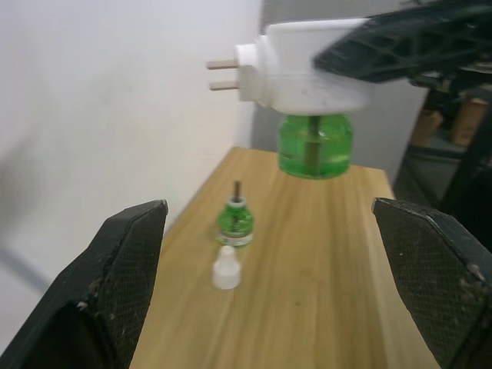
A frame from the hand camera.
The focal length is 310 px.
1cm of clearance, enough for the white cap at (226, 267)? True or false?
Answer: false
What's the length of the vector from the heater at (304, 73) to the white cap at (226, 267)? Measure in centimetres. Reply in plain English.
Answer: A straight line from the heater at (304, 73) to the white cap at (226, 267) would be 21.1cm long.
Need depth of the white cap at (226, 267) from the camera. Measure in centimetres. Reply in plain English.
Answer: The white cap at (226, 267) is at a depth of 29.3cm.
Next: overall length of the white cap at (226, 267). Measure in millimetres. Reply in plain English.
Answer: Judging from the image, the white cap at (226, 267) is about 43mm long.
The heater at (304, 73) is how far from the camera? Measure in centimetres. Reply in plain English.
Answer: The estimated depth of the heater at (304, 73) from the camera is 13.1cm.
